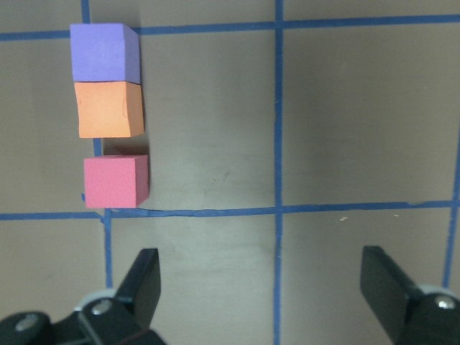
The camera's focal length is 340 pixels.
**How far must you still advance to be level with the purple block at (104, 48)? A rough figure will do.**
227 millimetres or so.

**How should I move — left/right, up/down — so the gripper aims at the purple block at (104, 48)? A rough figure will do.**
Just 157 millimetres left and 126 millimetres up.

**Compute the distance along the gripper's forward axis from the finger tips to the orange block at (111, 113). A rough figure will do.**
Looks like 226 millimetres.

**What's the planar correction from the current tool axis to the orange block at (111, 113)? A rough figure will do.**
Move 155 millimetres left and 57 millimetres up.

